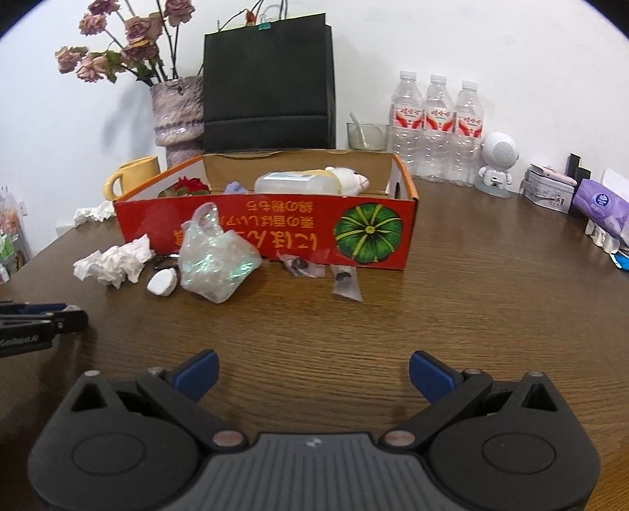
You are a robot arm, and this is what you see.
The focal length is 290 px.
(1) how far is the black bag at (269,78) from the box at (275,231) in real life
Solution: about 37 cm
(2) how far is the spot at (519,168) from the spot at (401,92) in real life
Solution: about 32 cm
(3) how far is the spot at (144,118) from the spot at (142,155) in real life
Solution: about 11 cm
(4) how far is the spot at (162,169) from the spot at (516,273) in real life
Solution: about 82 cm
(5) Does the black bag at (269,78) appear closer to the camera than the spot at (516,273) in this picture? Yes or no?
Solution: no
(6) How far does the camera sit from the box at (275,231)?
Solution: about 26 cm
